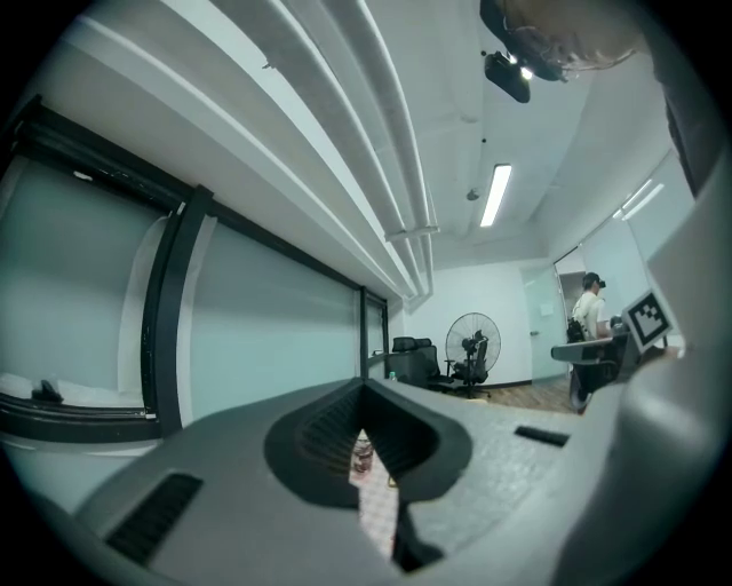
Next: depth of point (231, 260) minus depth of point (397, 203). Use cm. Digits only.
-187.5

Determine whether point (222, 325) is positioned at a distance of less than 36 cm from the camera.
No

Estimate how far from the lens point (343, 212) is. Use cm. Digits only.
103.1

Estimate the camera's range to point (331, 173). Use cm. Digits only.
76.2

